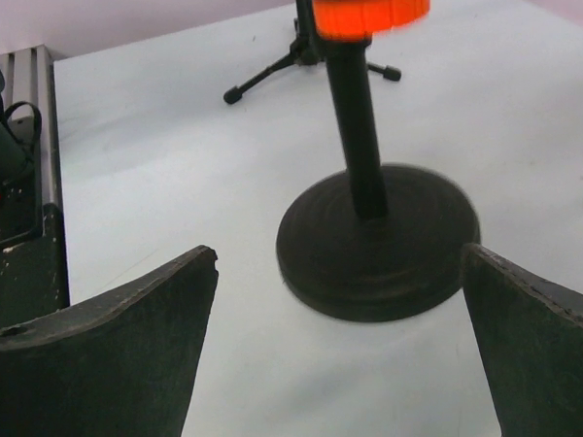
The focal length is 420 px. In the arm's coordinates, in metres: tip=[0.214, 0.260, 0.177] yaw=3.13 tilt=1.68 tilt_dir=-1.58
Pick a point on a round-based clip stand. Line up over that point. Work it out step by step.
Round-based clip stand: pixel (376, 228)
Spot straight below the gripper: (346, 414)
Offset right in the image: about 0.017 m
Offset up in the image: about 0.046 m
Image right, in the arm's axes = (cos(yaw), sin(yaw)) = (cos(3.13), sin(3.13)) = (-1.000, 0.012)
Image up, in the arm's axes = (-sin(yaw), cos(yaw)) = (-0.012, -1.000)
Move = offset right * image right + offset up * image up = 0.017 * (-1.000, 0.012) + 0.046 * (-0.012, -1.000) = (-0.018, -0.046) m
New position = tip + move = (0.214, 0.260) + (-0.018, -0.046) = (0.196, 0.214) m
Length of the move = sqrt((-0.018)^2 + (-0.046)^2) = 0.049 m
Lined up before the move (within 0.02 m)? 0.049 >= 0.02, so no
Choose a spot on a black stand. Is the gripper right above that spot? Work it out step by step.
Black stand: pixel (299, 58)
Spot straight below the gripper: (346, 414)
Offset right in the image: about -0.054 m
Offset up in the image: about 0.408 m
Image right, in the arm's axes = (cos(yaw), sin(yaw)) = (cos(3.13), sin(3.13)) = (-1.000, 0.012)
Image up, in the arm's axes = (-sin(yaw), cos(yaw)) = (-0.012, -1.000)
Move = offset right * image right + offset up * image up = -0.054 * (-1.000, 0.012) + 0.408 * (-0.012, -1.000) = (0.049, -0.409) m
New position = tip + move = (0.214, 0.260) + (0.049, -0.409) = (0.263, -0.149) m
Length of the move = sqrt(0.049^2 + (-0.409)^2) = 0.412 m
Lined up (within 0.02 m)? 0.412 >= 0.02, so no
